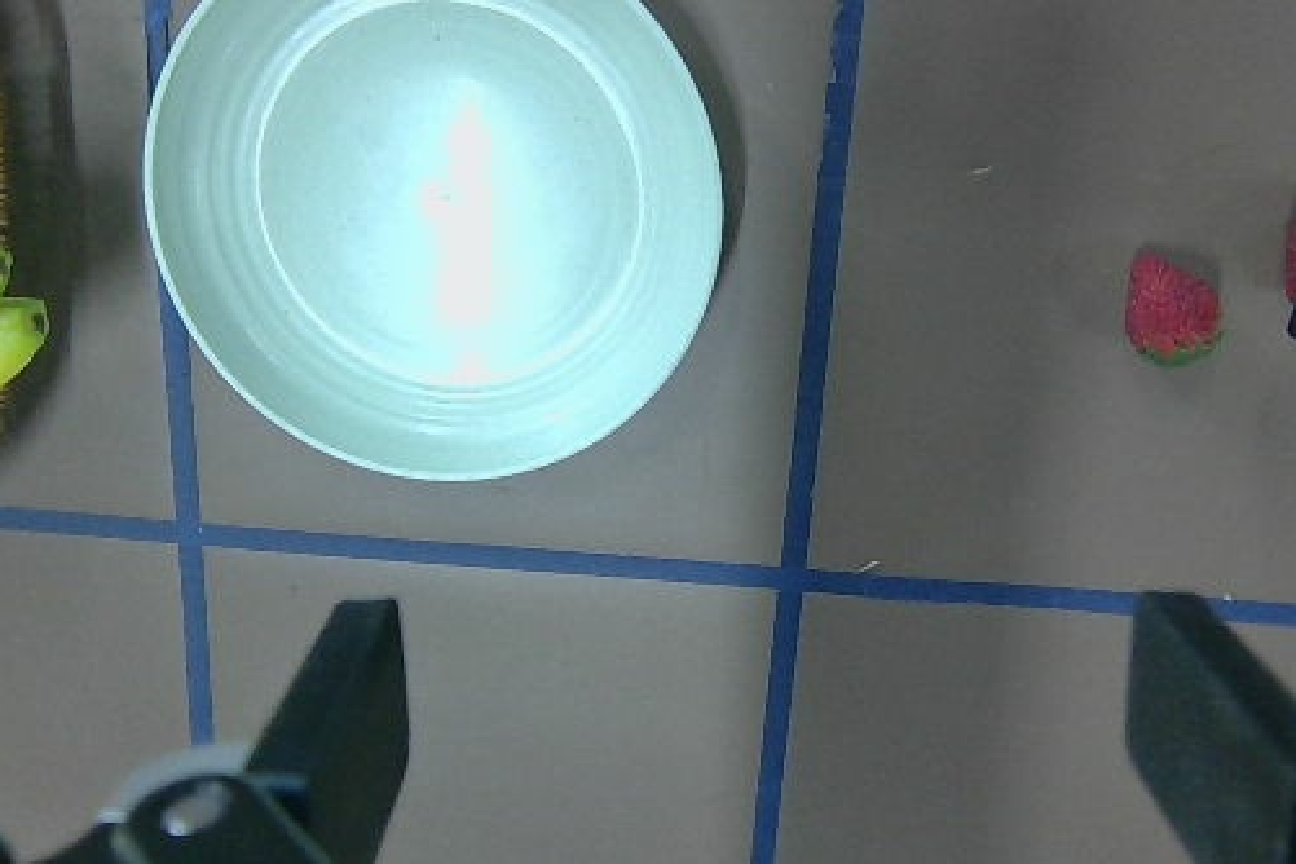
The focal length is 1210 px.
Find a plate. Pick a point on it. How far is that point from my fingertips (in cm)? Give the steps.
Where the fingertips would meet: pixel (764, 620), depth ≈ 15.9 cm
Plate: pixel (435, 164), depth ≈ 42.2 cm
Forward = object depth - fingertip depth = 42.2 - 15.9 = 26.3 cm
Right of the fingertips ≈ -9.6 cm
Down from the fingertips ≈ -9.5 cm
Straight-line distance = sqrt(forward^2 + right^2 + down^2) = sqrt(26.3^2 + (-9.6)^2 + (-9.5)^2) = 29.6 cm
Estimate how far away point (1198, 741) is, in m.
0.124
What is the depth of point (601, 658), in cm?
48.5
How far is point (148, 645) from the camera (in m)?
0.494
